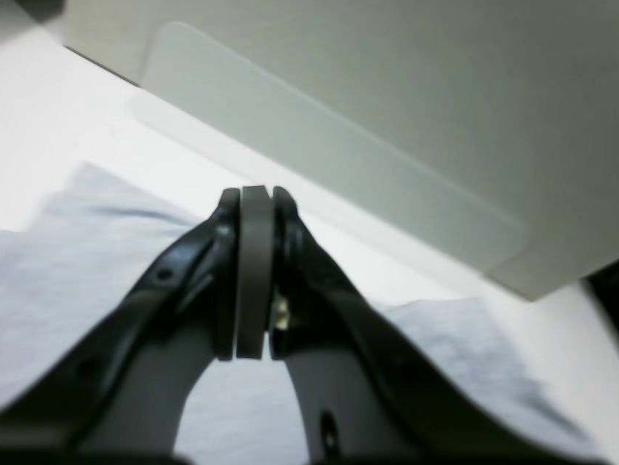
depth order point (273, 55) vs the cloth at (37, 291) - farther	point (273, 55)
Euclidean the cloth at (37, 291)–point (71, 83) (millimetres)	282
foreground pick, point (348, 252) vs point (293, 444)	point (293, 444)
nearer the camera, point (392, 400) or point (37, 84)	point (392, 400)
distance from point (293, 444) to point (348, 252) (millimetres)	243
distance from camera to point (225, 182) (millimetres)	473
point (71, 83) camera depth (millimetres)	439
